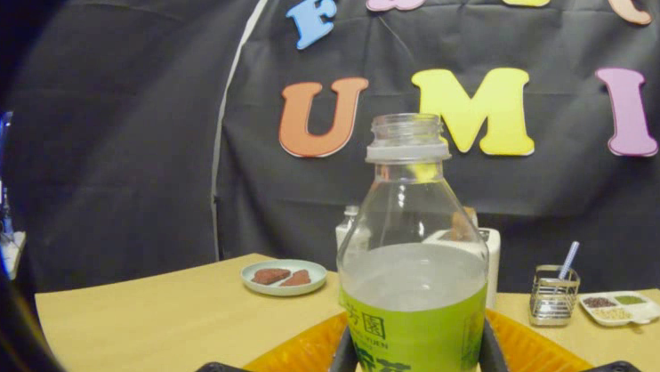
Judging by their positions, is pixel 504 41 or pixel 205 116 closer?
pixel 504 41

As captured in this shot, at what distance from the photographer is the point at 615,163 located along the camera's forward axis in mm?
420

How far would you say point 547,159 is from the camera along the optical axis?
0.535 m

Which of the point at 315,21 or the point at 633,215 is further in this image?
the point at 315,21

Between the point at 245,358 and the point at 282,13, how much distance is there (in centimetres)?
138.1

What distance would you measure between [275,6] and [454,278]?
1.500 metres

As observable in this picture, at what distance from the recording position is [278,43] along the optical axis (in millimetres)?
1042

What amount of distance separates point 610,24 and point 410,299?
3.335 feet

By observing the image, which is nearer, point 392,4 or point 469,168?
point 469,168

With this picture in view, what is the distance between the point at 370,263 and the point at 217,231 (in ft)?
3.659

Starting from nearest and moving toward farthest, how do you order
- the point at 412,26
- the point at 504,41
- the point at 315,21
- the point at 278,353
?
1. the point at 278,353
2. the point at 504,41
3. the point at 412,26
4. the point at 315,21

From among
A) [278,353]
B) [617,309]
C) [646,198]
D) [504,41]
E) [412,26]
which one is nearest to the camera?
[278,353]

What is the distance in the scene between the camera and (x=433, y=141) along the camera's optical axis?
3.99 inches

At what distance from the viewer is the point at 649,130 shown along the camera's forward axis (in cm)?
34.8

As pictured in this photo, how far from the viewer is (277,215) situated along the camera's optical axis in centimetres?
93.3

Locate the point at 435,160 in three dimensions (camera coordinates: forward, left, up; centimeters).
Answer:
(10.0, -3.8, 1.1)

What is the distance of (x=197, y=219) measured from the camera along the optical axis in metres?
1.025

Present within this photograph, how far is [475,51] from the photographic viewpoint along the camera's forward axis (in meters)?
0.655

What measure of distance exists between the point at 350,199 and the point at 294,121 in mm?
364

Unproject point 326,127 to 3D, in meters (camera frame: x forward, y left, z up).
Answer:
(0.873, 0.016, 0.204)

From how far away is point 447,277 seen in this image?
0.086 metres

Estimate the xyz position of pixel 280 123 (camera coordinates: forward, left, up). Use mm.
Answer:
(967, 182, 244)

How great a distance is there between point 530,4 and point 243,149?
1.127 m
